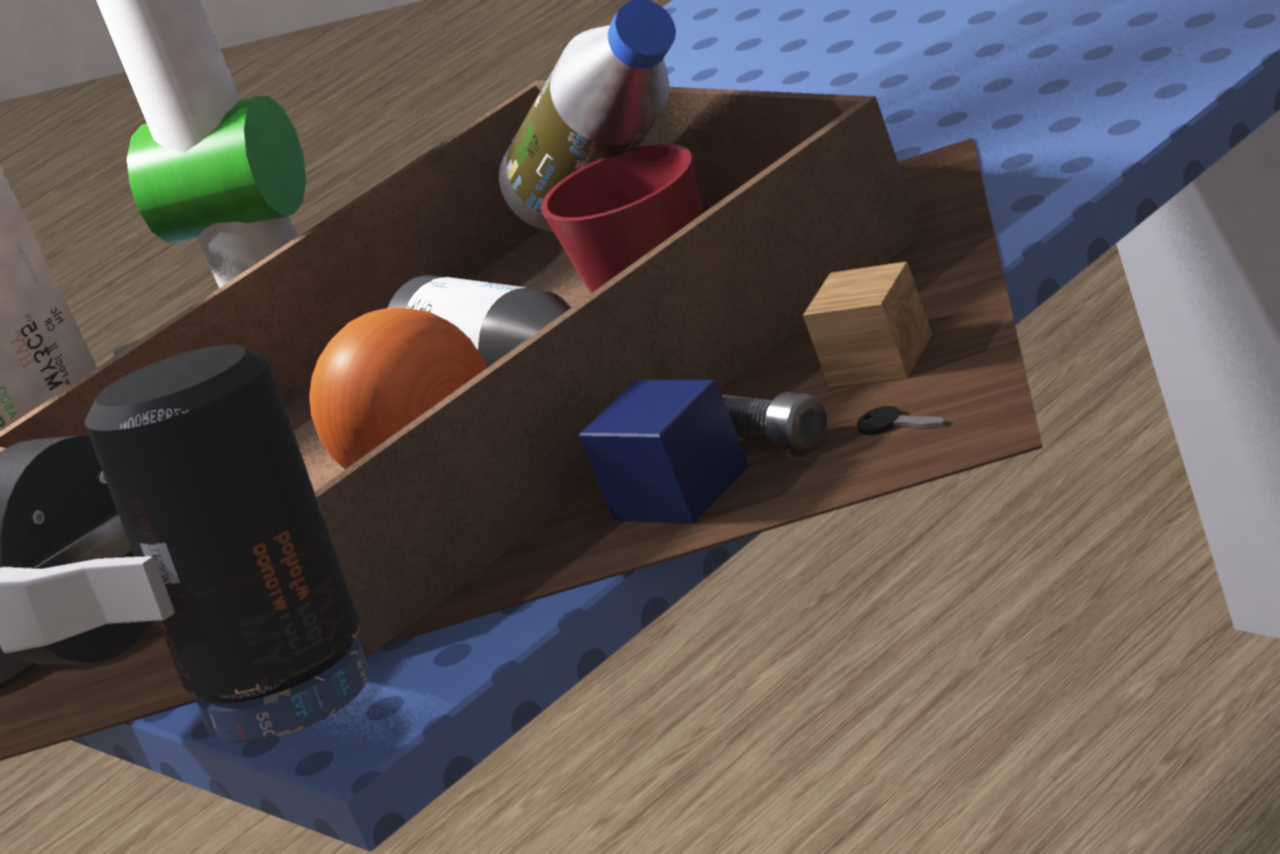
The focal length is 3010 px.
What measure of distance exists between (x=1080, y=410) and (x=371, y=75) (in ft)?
6.370

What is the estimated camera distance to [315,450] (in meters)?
1.475

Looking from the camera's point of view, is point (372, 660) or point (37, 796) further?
point (37, 796)

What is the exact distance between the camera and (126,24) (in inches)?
59.23

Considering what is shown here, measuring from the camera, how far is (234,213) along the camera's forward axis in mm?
1534

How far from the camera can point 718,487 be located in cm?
128.8

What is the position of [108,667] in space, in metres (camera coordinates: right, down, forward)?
(-0.239, 0.108, 1.350)

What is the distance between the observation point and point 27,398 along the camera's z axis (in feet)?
4.932

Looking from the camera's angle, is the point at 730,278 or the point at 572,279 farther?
the point at 572,279

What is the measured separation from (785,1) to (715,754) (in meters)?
0.845

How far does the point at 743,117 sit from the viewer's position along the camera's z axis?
1501 millimetres

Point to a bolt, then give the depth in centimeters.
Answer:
[781,419], 128.8 centimeters

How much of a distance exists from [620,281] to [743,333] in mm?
80

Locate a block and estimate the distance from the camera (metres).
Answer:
(664, 450), 1.260 metres

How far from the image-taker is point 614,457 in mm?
1280

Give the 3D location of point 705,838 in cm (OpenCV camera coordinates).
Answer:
(5.2, 32.7, 239.2)

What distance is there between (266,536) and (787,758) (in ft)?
4.908

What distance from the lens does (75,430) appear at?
4.786ft

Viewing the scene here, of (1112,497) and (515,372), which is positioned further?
(1112,497)
